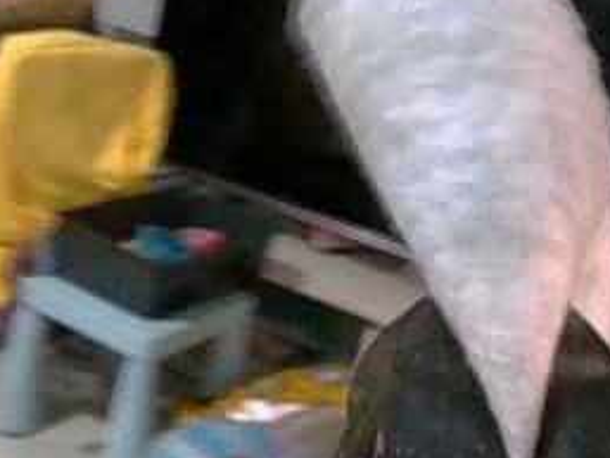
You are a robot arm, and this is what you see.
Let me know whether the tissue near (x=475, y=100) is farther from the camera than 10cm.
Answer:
No
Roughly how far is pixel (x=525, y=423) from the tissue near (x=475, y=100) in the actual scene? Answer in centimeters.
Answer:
My estimate is 2.5cm.
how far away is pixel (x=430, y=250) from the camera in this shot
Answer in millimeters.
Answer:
It's 74mm away.
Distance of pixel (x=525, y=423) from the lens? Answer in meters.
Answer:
It's about 0.066m away.
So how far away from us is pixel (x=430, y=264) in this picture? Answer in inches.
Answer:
2.9in, roughly.
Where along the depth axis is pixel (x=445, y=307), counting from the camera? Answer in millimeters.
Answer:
Estimated at 72mm.
